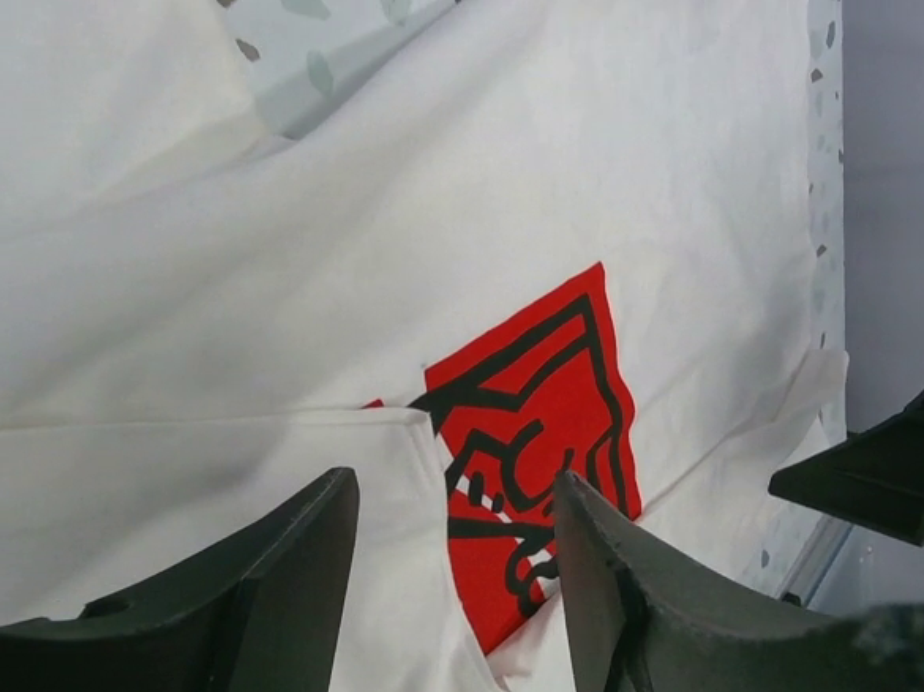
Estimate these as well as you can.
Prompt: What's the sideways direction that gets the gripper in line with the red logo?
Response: Right

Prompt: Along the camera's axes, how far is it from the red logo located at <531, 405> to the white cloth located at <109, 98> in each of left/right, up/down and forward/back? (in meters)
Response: 0.105 meters left, then 0.075 meters up, then 0.118 meters back

